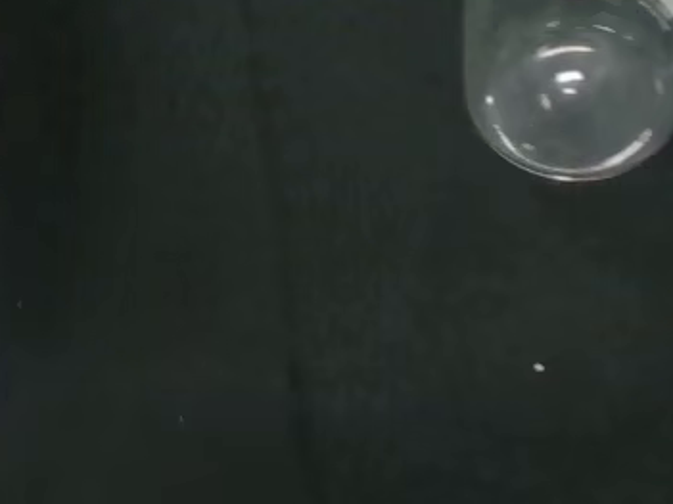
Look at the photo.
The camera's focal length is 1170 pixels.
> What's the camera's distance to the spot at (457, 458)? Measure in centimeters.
The depth is 23.5 cm.
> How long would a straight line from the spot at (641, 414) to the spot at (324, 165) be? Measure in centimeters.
8.8 cm
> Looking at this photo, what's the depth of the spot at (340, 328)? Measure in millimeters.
Close to 249 mm.
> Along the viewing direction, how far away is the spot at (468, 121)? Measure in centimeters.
Somewhere near 27.2 cm.
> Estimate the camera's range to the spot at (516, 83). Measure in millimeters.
Approximately 249 mm.
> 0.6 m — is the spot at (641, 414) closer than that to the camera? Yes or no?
Yes.
